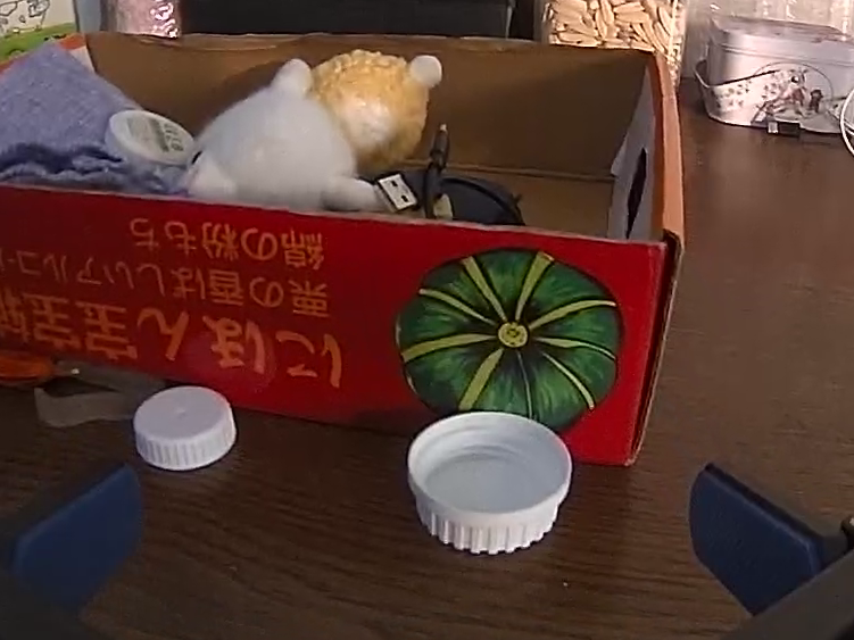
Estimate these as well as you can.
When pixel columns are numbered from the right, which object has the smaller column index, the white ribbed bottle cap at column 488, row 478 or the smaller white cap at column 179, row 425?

the white ribbed bottle cap

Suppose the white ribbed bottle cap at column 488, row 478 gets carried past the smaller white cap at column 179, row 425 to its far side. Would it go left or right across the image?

left

